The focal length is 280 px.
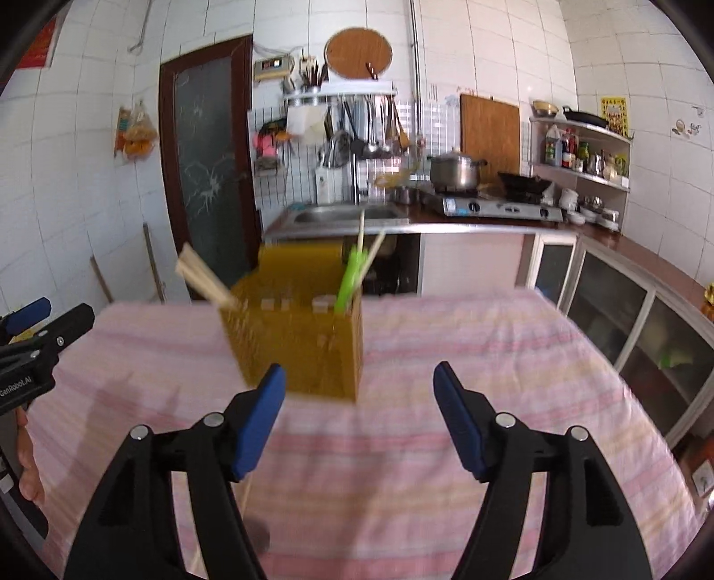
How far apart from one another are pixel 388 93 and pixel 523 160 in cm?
98.4

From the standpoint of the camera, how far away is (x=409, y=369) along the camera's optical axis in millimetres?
355

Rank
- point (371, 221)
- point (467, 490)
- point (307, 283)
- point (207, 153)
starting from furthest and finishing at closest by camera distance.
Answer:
point (207, 153) → point (371, 221) → point (307, 283) → point (467, 490)

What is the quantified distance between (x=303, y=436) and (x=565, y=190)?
203.2 centimetres

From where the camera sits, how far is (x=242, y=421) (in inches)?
2.97

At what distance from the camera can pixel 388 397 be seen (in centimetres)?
31.5

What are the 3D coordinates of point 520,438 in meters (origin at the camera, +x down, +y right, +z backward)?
(0.044, 0.049, -0.064)

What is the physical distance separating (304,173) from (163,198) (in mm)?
973

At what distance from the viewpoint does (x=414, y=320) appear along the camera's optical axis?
444mm

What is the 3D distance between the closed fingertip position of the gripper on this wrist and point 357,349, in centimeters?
17.0

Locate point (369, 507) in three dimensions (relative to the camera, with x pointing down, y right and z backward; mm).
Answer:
(195, 11, -194)

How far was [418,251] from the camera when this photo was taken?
1095mm

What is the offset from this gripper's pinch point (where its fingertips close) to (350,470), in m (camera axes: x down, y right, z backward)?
(0.139, -0.009, -0.101)

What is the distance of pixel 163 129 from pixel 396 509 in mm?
2009

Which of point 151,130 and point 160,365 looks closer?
point 160,365

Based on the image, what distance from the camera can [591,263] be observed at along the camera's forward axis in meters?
1.02

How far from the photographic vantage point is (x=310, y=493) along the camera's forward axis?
207 mm

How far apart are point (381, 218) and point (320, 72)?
93.0 cm

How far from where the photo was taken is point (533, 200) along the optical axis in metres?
1.16

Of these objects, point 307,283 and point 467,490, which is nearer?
point 467,490

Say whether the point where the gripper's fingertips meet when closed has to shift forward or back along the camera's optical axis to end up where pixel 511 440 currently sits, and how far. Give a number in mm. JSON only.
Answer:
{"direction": "back", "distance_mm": 66}

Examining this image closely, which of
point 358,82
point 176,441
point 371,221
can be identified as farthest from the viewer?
point 358,82

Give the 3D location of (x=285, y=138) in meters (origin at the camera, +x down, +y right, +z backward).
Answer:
(-0.806, -0.379, -1.234)

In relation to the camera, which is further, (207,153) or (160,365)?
(207,153)

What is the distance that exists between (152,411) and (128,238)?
1617 millimetres

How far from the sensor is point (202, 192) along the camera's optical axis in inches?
55.95

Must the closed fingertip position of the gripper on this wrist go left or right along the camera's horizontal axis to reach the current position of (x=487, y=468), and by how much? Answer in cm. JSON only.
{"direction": "right", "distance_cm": 3.5}
